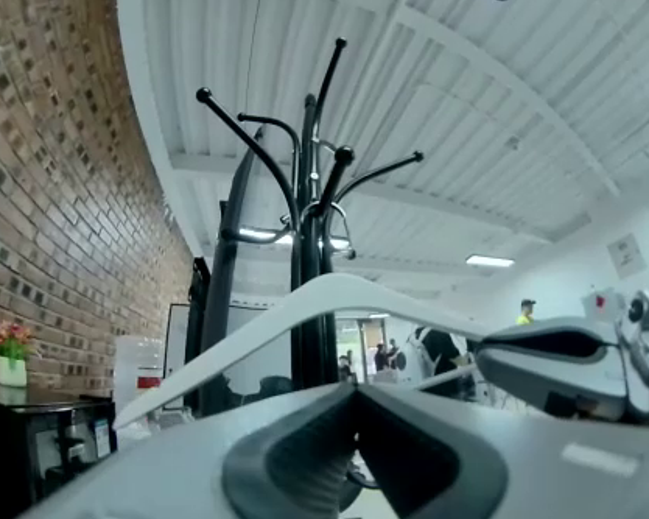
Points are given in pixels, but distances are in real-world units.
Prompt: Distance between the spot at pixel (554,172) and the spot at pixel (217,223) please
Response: 3.99 meters

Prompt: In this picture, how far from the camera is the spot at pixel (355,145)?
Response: 1.84 meters

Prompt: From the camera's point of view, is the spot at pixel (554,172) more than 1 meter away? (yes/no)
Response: Yes

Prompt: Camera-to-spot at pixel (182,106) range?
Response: 1.40 meters

